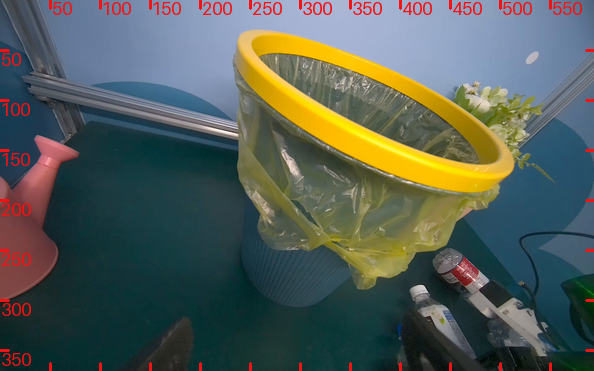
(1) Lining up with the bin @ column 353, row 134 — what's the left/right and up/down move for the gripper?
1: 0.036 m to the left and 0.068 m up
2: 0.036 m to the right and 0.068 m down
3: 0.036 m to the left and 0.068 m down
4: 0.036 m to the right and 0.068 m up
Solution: 4
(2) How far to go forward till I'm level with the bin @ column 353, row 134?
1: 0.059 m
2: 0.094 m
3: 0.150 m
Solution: 1
